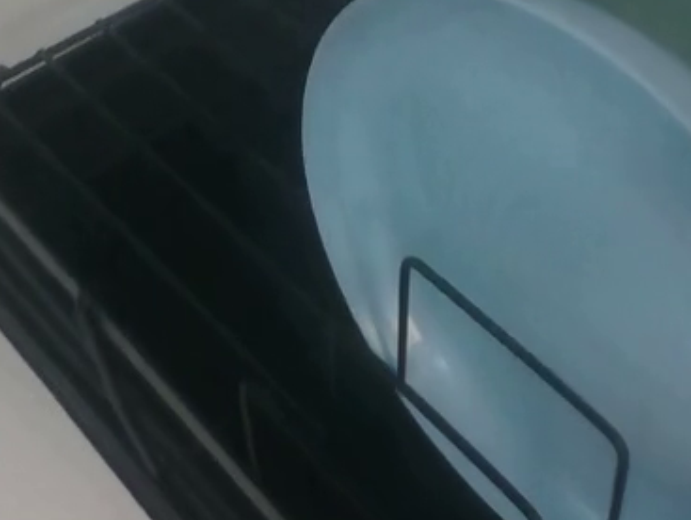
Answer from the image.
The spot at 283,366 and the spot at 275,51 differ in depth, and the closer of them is the spot at 283,366.
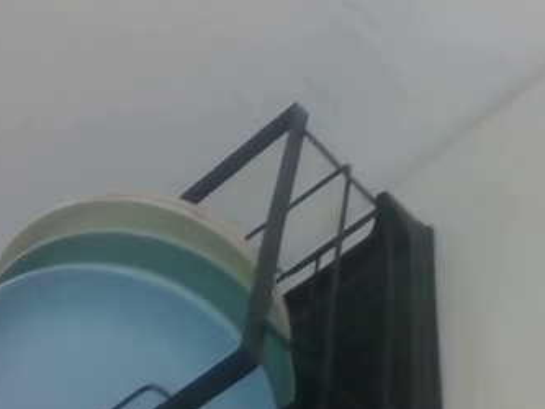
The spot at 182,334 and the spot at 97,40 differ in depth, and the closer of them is the spot at 182,334.
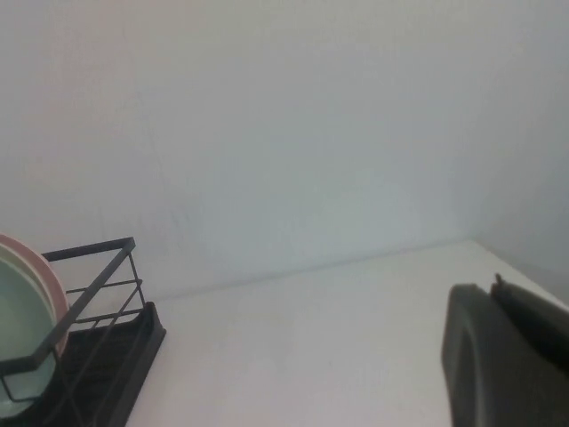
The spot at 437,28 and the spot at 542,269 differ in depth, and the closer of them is the spot at 437,28.
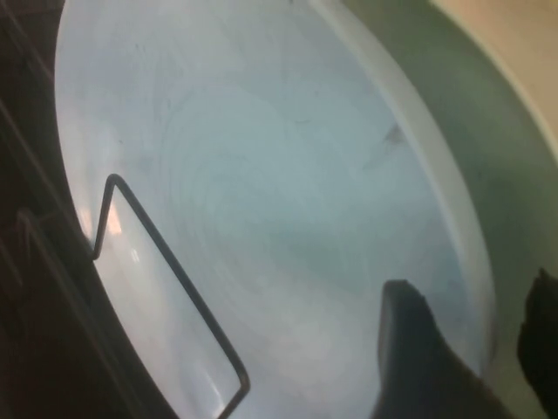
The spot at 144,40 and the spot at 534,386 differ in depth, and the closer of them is the spot at 534,386.
